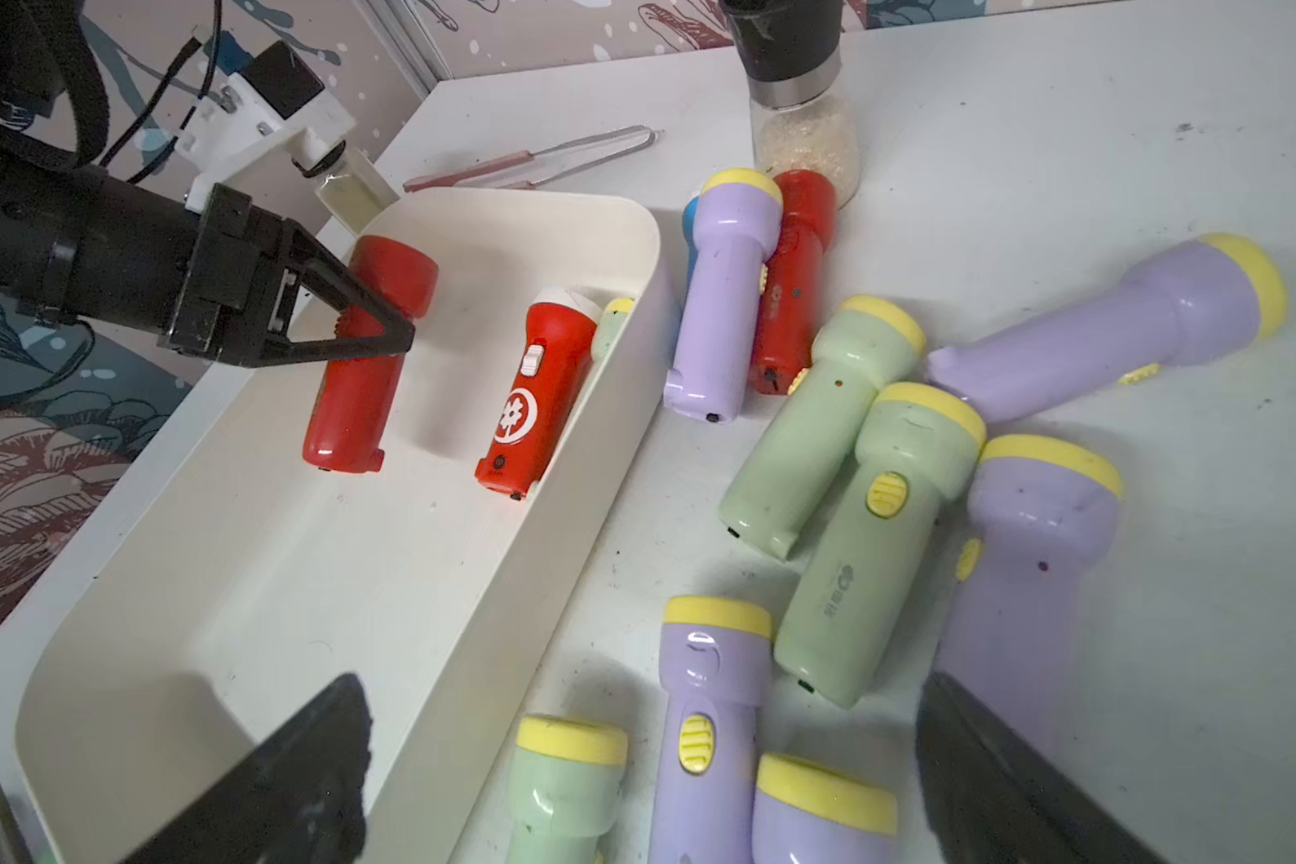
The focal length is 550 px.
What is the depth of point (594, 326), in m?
0.324
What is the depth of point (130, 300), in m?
0.226
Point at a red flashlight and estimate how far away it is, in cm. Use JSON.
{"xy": [785, 321], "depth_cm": 28.0}
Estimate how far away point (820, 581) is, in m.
0.211
